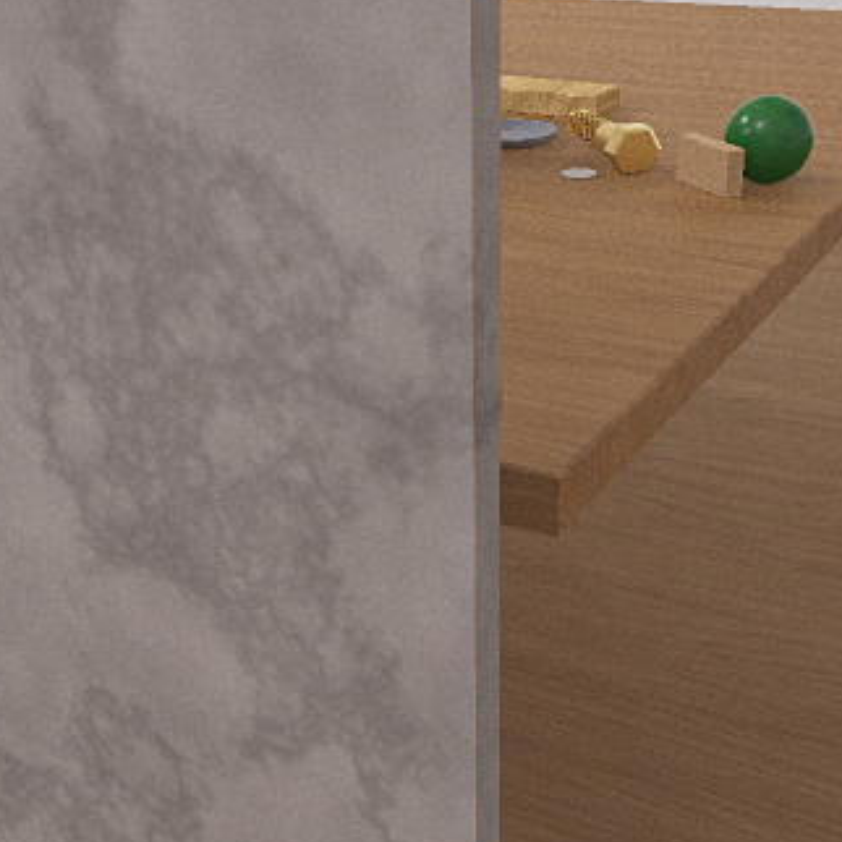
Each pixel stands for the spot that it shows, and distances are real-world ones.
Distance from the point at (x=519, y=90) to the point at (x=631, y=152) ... 20.7 cm
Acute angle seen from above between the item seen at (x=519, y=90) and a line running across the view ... 30 deg
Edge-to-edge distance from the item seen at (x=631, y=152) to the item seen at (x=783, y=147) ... 4.6 cm
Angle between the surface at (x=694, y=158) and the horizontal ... 89 deg
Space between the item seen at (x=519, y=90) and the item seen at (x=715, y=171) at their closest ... 17.9 cm
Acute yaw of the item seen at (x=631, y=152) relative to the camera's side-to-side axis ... 72 deg
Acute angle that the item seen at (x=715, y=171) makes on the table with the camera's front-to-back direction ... 25 deg
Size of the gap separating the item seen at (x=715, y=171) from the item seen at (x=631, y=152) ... 2.3 cm
